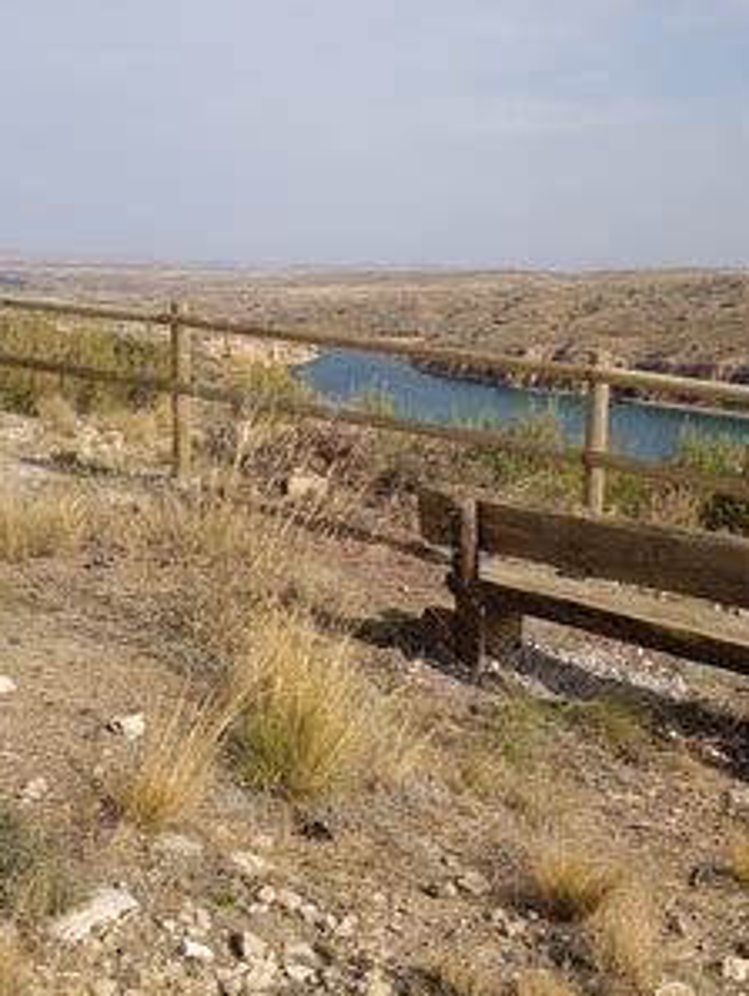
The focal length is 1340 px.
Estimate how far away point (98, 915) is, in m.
3.336
